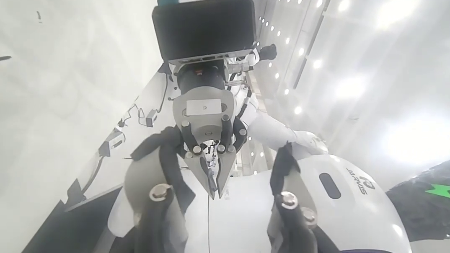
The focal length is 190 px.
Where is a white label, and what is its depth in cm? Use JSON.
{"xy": [208, 105], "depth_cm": 20.9}
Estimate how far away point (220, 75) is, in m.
0.230
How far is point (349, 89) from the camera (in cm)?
468.4
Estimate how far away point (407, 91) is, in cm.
370.6
